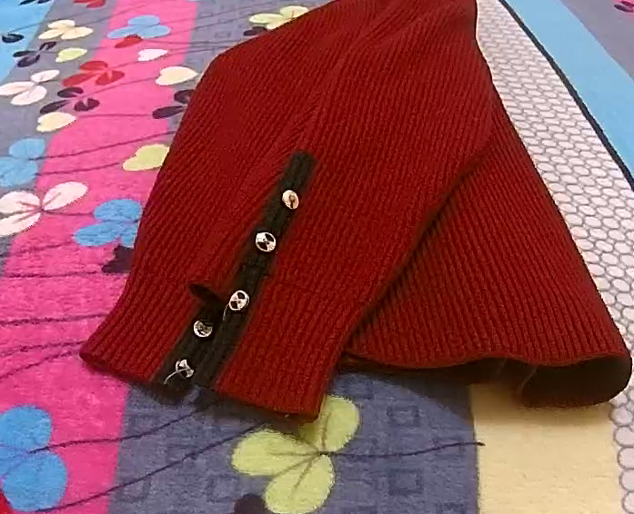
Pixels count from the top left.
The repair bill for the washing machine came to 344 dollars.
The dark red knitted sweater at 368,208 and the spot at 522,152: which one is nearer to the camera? dark red knitted sweater at 368,208
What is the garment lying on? It is lying on a colorful patterned fabric that looks like a bedspread or blanket.
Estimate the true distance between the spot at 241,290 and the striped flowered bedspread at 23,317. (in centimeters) 16.2
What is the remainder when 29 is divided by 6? The remainder is 5, because 6 times 4 is 24 and 29 minus 24 is 5.
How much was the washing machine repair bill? The repair bill was 344 dollars.
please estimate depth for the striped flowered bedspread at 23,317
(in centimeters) 43.5
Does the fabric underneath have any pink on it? Yes, it does.
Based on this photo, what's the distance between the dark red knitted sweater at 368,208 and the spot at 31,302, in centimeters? 24.1
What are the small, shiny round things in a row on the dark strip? Shiny metallic-looking buttons
